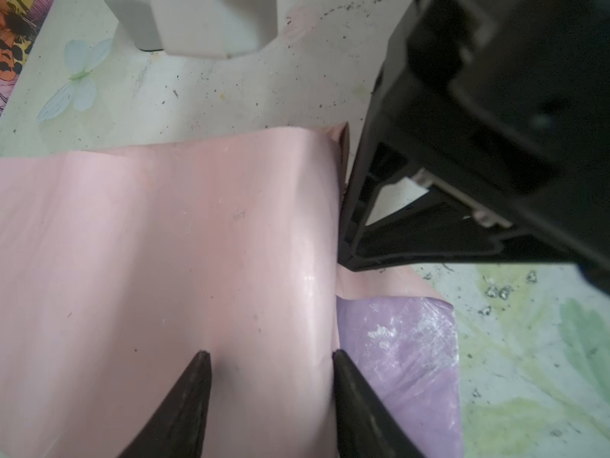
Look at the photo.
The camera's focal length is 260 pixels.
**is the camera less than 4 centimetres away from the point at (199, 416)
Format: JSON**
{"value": false}

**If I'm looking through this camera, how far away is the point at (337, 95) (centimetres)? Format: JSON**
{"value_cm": 19.5}

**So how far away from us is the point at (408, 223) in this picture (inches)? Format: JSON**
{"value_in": 4.7}

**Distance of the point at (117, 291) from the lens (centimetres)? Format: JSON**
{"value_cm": 10.5}

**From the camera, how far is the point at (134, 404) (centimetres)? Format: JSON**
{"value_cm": 9.4}

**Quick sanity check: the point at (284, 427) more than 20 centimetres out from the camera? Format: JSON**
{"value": false}

